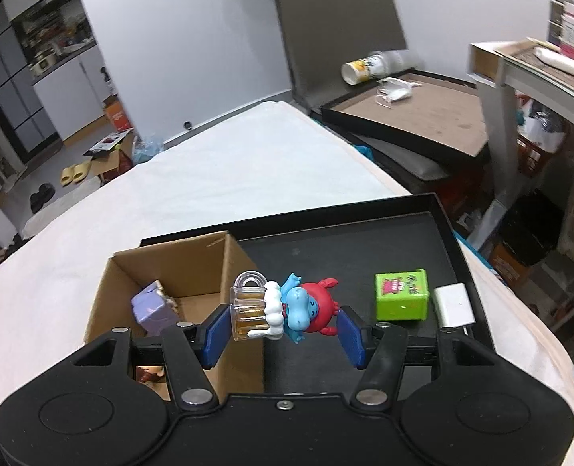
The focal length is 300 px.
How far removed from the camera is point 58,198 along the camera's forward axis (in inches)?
56.08

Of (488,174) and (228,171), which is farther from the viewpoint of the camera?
(488,174)

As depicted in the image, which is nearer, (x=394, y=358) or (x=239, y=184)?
(x=394, y=358)

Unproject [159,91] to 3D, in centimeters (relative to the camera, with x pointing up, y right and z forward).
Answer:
(67.3, -59.9, 120.9)

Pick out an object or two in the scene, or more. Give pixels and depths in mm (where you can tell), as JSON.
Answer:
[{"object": "tray floor", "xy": [316, 255], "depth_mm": 335}, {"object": "green cube", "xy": [401, 295], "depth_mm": 240}, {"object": "clear beer mug", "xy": [288, 307]}, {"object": "white adapter", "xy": [453, 305], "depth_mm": 248}, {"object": "lilac cube", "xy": [153, 307], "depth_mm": 270}]

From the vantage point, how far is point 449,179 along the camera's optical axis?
0.435 m

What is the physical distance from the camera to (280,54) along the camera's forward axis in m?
1.365

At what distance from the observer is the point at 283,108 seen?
0.588 meters

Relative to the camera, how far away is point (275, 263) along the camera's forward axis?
33.9 centimetres

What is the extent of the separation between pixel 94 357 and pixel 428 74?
872mm

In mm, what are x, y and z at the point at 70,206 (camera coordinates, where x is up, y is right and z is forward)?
(152, -1163, 1296)

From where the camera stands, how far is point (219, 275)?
295 mm

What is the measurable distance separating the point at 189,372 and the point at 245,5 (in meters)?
1.539

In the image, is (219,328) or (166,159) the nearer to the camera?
(219,328)

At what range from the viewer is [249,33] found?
3.999 ft

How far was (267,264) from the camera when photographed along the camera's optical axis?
340mm

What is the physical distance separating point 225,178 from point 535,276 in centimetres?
86.9

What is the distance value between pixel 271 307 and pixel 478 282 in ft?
0.855
